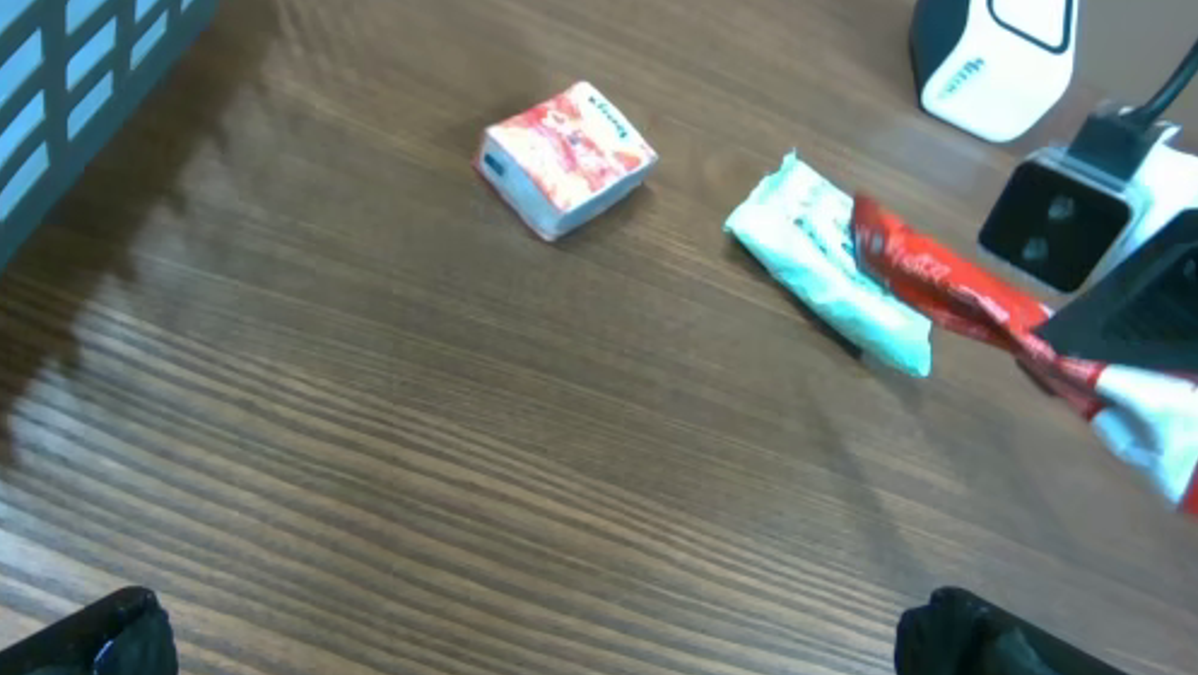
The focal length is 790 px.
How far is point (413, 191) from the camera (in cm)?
34.6
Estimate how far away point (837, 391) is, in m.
0.384
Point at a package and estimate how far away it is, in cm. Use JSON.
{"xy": [565, 157], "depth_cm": 35.2}
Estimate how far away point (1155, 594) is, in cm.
40.1
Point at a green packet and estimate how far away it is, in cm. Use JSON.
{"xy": [791, 225], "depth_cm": 38.6}
